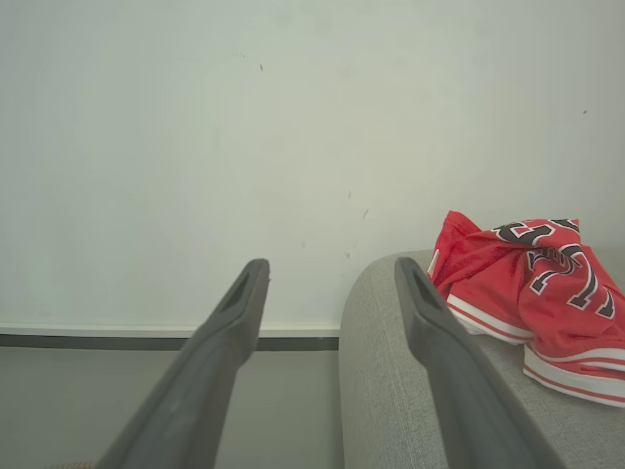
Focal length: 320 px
distance from camera to point (433, 48) - 49.0cm
point (348, 385) range from camera - 36.6cm
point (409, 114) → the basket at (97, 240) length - Not in this picture
